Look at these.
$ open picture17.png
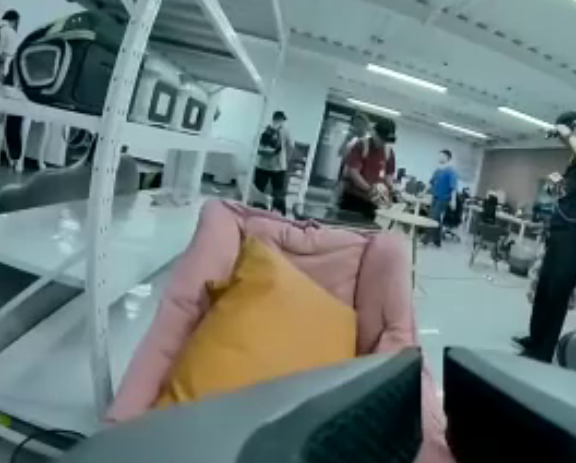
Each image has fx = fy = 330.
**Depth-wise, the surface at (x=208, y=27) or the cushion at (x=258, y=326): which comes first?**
The cushion at (x=258, y=326).

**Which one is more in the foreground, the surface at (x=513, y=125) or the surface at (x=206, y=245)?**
The surface at (x=206, y=245).

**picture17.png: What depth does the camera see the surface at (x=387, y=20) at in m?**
Approximately 3.32 meters.

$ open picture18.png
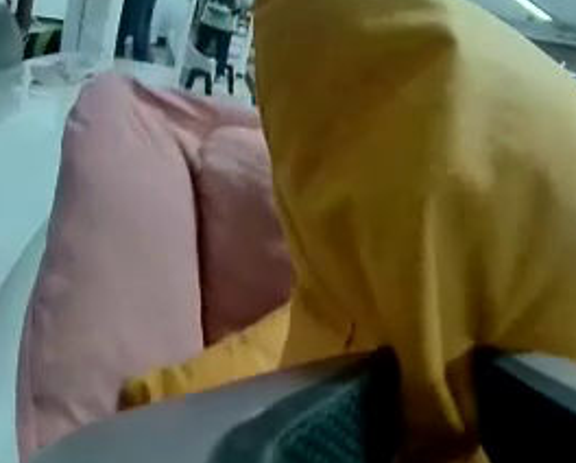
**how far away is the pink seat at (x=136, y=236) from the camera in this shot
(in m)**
Approximately 0.29 meters.

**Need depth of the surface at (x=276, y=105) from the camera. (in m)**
Approximately 0.11 meters.

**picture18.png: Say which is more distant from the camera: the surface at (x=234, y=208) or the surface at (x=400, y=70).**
The surface at (x=234, y=208).

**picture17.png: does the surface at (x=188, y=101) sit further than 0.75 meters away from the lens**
Yes.

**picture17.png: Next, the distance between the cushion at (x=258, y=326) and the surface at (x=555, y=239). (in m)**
Approximately 1.91 meters.

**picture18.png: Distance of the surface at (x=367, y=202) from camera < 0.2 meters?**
Yes.

